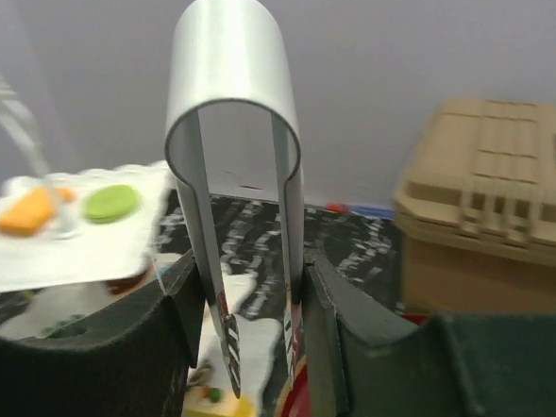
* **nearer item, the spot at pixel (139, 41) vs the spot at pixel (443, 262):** The spot at pixel (443, 262)
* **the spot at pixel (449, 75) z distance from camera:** 558 millimeters
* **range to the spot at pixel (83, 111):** 823 millimeters
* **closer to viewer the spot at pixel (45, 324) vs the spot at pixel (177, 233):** The spot at pixel (45, 324)
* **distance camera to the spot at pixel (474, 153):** 412 millimeters
